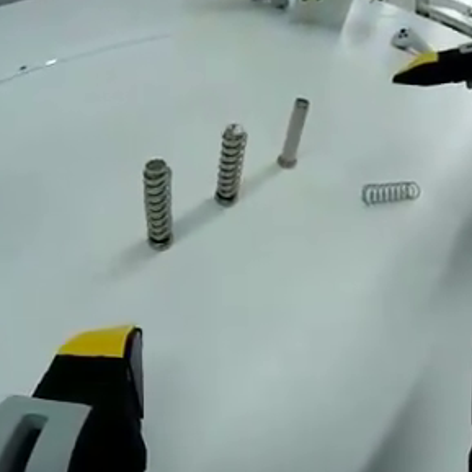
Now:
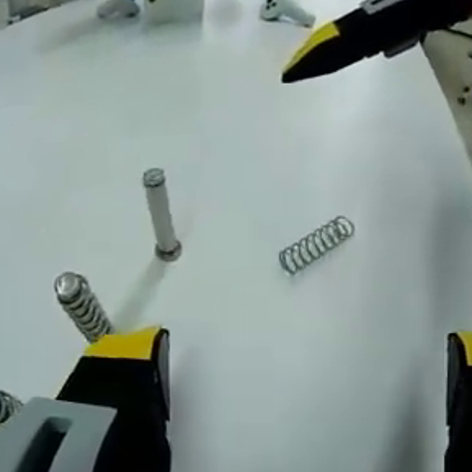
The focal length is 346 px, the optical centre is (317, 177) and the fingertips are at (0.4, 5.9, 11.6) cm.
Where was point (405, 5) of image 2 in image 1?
out of view
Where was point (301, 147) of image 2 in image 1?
[398, 136]
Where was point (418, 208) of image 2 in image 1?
[469, 205]
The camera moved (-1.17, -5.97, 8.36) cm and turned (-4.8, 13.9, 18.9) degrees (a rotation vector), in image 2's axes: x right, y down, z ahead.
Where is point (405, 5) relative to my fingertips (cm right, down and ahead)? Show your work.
In image 1: out of view, so can't triangulate
Depth ≈ 19.5 cm
Right of the camera ≈ 5.6 cm
Down from the camera ≈ -10.9 cm
From the fingertips = (right, down, depth) − fingertips = (5.6, -10.9, 19.5) − (0.4, 5.9, 11.6) = (5.2, -16.8, 7.9) cm
Would closing now pinch that exact spot? no
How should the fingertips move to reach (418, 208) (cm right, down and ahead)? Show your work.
In image 1: (469, 205)
Lens distortion: large, but it has little effect on this depth
Without the rotation = (469, 205) rotated by (4.8, -13.9, -18.9) degrees = (375, 141)
Parallax in y = 141 − 208 = -67 px
Pixels from centre = 141 − 177 = -36 px
Depth = (focal length × move down − pixels from centre × move ahead) / parallax = (346 × (-5.97) − (-36) × 8.36) / (-67) = (-2065.62 − (-300.96)) / (-67) = -1764.66 / (-67) = 26.3 cm
Right of the camera ≈ 8.0 cm
Down from the camera ≈ 2.4 cm
From the fingertips = (right, down, depth) − fingertips = (8.0, 2.4, 26.3) − (0.4, 5.9, 11.6) = (7.6, -3.5, 14.7) cm
Would closing now pinch that exact spot? no
